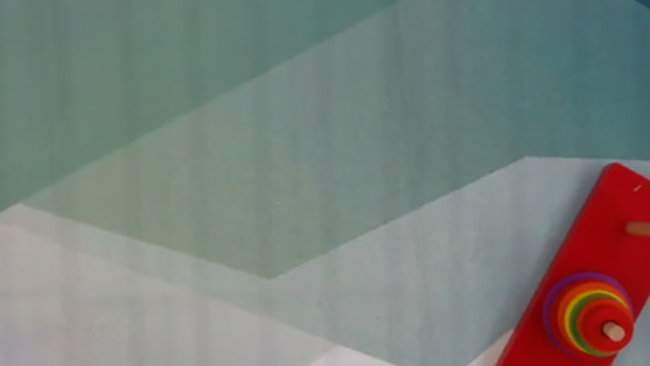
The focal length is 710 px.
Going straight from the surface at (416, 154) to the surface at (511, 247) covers 8.2 cm.
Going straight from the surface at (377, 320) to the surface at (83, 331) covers 17.9 cm.
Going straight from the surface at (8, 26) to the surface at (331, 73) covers 19.6 cm.
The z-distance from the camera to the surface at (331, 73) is 43.9 cm.
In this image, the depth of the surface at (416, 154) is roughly 43.4 cm.
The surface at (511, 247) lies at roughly 42.8 cm from the camera.
